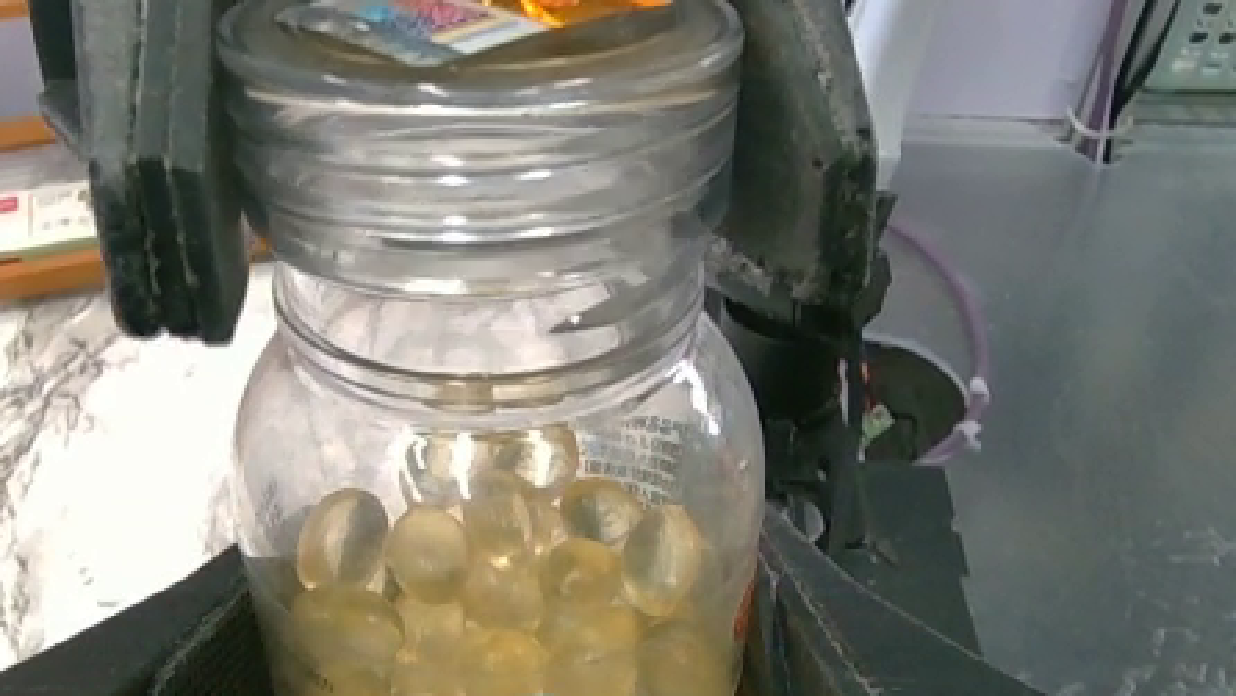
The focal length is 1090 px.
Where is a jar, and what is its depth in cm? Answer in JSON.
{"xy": [500, 433], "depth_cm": 8.7}
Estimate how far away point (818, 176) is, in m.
0.078
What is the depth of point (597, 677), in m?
0.094
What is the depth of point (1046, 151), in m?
0.745
